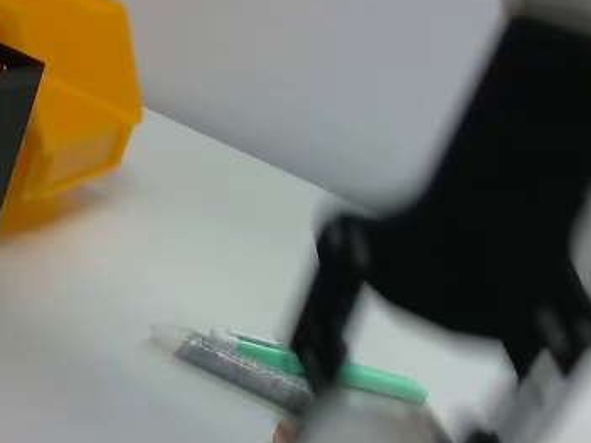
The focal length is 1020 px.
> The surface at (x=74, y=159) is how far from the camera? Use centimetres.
Roughly 57 centimetres
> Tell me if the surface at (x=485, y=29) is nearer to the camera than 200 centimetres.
Yes
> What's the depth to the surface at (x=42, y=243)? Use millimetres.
Roughly 558 millimetres
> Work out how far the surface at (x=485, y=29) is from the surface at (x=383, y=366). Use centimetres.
Roughly 39 centimetres
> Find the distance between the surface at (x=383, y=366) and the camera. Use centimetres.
Roughly 59 centimetres
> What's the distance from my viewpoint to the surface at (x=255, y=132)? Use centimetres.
Roughly 94 centimetres
